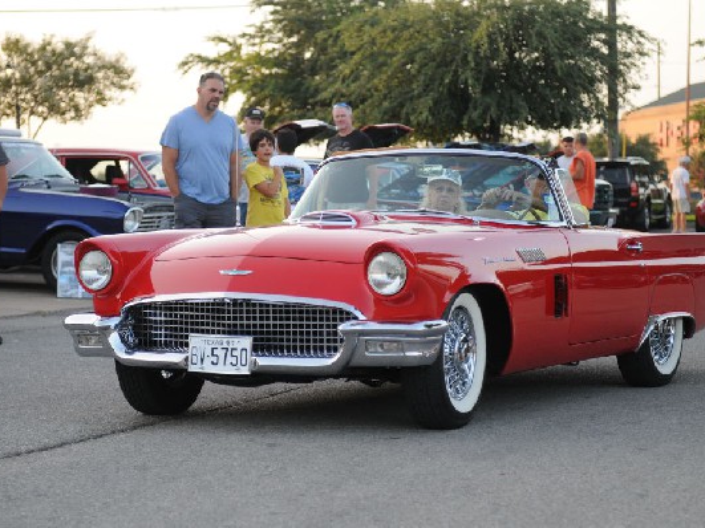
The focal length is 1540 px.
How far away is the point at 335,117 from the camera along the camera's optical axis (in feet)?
45.7

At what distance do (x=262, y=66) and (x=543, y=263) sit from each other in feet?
158

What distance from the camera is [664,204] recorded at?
3979 cm

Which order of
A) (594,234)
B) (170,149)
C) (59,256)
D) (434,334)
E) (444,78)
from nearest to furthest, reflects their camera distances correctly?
(434,334) → (594,234) → (170,149) → (59,256) → (444,78)

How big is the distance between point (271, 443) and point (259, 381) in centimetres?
38

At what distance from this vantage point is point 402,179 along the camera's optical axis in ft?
25.9

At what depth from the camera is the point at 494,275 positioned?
6912 mm

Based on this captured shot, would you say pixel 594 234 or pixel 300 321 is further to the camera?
pixel 594 234

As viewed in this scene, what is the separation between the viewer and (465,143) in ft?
40.7

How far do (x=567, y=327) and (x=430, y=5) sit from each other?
37015mm

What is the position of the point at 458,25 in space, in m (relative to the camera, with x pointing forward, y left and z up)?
(42.99, -2.97, 6.65)

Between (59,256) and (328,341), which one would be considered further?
(59,256)

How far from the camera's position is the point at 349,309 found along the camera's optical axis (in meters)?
6.45

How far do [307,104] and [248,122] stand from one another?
41.3m

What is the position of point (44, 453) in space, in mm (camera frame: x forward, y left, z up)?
(6209, 1245, -765)

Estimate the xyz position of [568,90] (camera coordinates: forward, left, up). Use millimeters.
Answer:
(41706, -5858, 4690)

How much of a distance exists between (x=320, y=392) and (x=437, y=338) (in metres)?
1.88

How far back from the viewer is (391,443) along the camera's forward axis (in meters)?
6.38

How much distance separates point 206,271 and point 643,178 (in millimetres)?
31049

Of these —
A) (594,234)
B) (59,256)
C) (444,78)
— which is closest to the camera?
(594,234)

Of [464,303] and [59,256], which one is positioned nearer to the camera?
[464,303]

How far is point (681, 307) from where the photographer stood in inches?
342

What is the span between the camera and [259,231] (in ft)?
23.8
